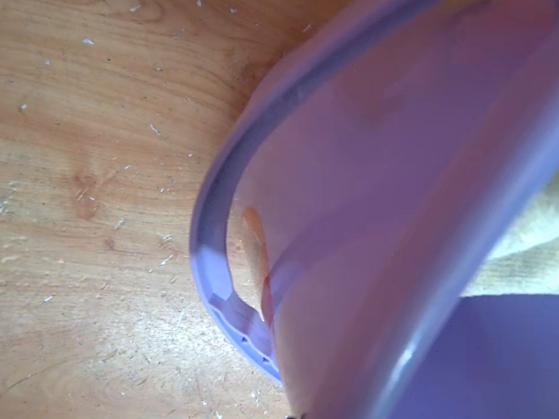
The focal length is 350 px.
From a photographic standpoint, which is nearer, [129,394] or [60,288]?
[60,288]

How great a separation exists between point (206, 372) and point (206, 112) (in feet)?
0.557

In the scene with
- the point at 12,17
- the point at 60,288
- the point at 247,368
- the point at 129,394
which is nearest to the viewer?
the point at 12,17

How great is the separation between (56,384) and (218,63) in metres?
0.211

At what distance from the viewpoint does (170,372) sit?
0.827 ft

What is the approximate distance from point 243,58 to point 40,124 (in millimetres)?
114

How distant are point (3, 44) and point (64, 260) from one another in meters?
0.106

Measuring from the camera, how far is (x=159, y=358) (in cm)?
24.7

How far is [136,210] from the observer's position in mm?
225

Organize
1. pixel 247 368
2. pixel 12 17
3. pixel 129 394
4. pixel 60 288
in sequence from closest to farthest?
pixel 12 17, pixel 60 288, pixel 129 394, pixel 247 368

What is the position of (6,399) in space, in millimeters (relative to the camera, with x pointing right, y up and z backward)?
(-163, -108, -225)

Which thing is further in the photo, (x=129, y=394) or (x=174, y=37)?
(x=129, y=394)

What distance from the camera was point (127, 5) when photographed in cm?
20.5

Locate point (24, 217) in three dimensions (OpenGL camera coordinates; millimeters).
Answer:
(-137, -5, -210)

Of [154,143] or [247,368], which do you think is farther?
[247,368]

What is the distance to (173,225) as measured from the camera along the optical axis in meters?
0.233

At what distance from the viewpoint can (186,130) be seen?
0.735 ft

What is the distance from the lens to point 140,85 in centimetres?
21.3

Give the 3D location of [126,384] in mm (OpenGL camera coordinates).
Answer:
(-102, -111, -245)

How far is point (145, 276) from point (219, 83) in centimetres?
12.1

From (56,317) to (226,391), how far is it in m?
0.123

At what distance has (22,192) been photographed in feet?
0.682

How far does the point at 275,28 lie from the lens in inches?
8.94
